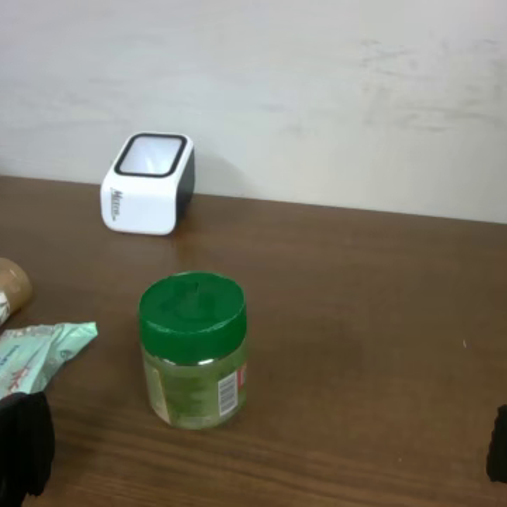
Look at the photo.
I need to know whether the jar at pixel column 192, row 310 is less than 0.1 m from the hand's fingertips. Write 1 for yes and 0 for no.
=> 0
How far should the hand move laterally to line up with the packet at pixel column 20, row 364 in metres? Number only. Use signs: + is right.
=> -0.160
Tool tip moves 0.3 m along its heading. Still short of the packet at pixel column 20, row 364 afterwards? Write 1 for yes and 0 for no.
=> 0
